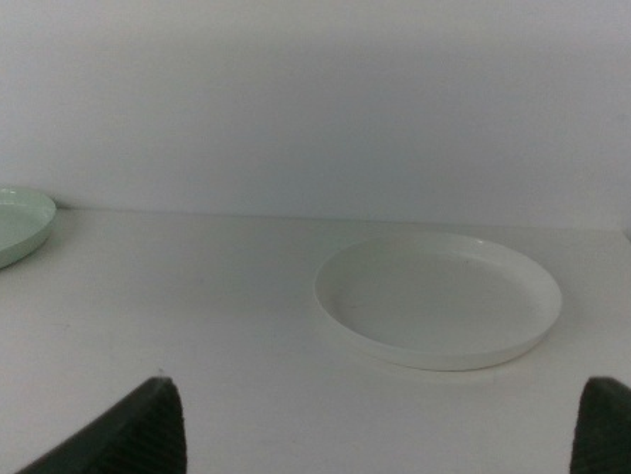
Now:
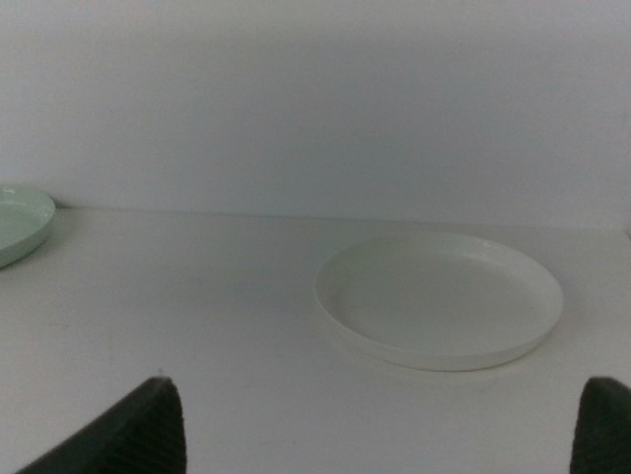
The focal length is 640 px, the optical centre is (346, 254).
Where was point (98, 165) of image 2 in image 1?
[98, 166]
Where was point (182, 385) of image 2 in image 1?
[181, 385]
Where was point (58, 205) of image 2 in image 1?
[59, 205]
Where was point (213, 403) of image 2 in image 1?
[213, 403]
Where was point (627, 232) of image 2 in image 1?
[626, 232]
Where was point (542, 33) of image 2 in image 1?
[541, 34]
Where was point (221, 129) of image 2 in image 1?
[221, 130]
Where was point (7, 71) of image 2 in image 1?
[8, 72]
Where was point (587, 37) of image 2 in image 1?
[586, 38]
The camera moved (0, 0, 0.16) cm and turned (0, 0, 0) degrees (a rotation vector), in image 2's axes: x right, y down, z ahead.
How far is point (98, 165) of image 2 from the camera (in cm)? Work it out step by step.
In image 1: (98, 166)
Lens distortion: small
With the camera's turn undone = (98, 166) rotated by (0, 0, 0) degrees = (98, 166)
Disparity in y = 166 - 165 = 1 px, too small to triangulate
Depth by eye ≈ 65.3 cm
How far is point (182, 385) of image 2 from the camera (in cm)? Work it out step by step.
In image 1: (181, 385)
Lens distortion: small
With the camera's turn undone = (181, 385) rotated by (0, 0, 0) degrees = (181, 385)
Disparity in x = 181 - 182 = -1 px, too small to triangulate
Depth by eye ≈ 41.0 cm
